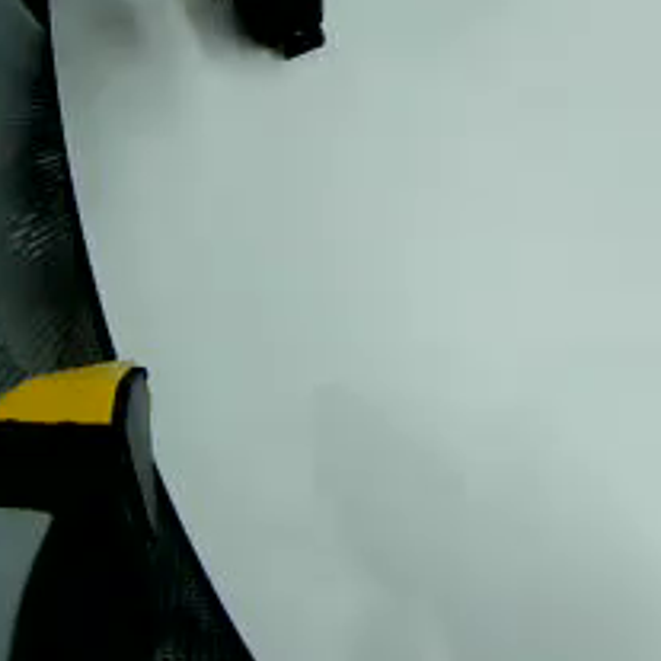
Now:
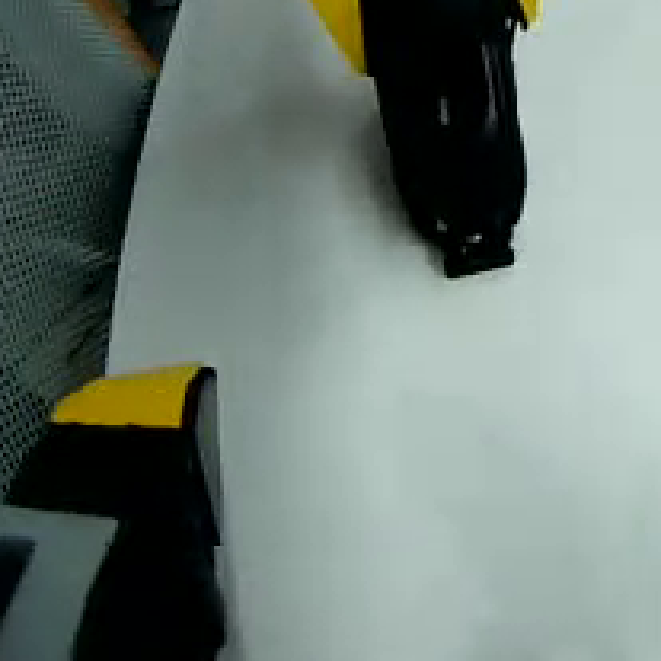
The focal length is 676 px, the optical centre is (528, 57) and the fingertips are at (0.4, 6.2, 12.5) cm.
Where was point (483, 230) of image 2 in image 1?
[302, 28]
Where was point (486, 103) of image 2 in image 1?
out of view
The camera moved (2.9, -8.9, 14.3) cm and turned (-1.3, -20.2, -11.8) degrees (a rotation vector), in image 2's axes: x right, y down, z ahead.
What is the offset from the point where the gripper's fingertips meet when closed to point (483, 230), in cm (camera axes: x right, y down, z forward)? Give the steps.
Match in image 1: (302, 28)
Lens distortion: small
Without the rotation = (302, 28) rotated by (1.3, 20.2, 11.8) degrees = (558, -5)
Disparity in y = -5 - 230 = -235 px
Pixels from centre = -5 - 57 = -62 px
Depth = (focal length * move down - pixels from centre * move ahead) / disparity = (676 * (-8.9) - (-62) * 14.3) / (-235) = (-6016.4 - (-886.6)) / (-235) = -5129.8 / (-235) = 21.8 cm
Right of the camera = (x - centre x) * depth / focal length = (483 - 528) * 21.8 / 676 = -1.5 cm
Down from the camera = (y - centre y) * depth / focal length = (230 - 57) * 21.8 / 676 = 5.6 cm
From the fingertips = (right, down, depth) - fingertips = (-1.5, 5.6, 21.8) - (0.4, 6.2, 12.5) = (-1.9, -0.6, 9.3) cm
Would the fingertips close on that exact spot? no
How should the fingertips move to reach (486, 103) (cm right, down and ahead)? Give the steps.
Match in image 1: out of view, so can't triangulate
Estimated depth ~ 20.5 cm
Right of the camera = (x - centre x) * depth / focal length = (486 - 528) * 20.5 / 676 = -1.3 cm
Down from the camera = (y - centre y) * depth / focal length = (103 - 57) * 20.5 / 676 = 1.4 cm
From the fingertips = (right, down, depth) - fingertips = (-1.3, 1.4, 20.5) - (0.4, 6.2, 12.5) = (-1.7, -4.8, 8.0) cm
Would the fingertips close on that exact spot? no
